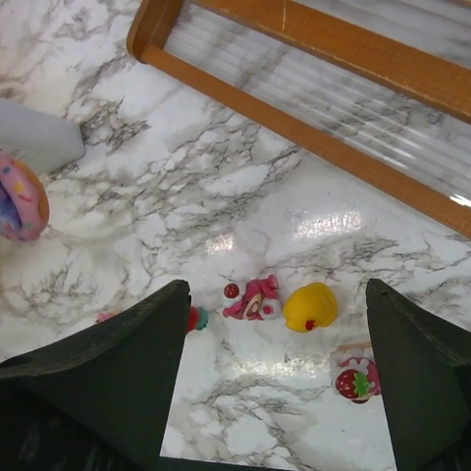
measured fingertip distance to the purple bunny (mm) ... 210
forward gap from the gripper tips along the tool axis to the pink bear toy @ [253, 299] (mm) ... 98
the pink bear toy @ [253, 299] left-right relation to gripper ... left
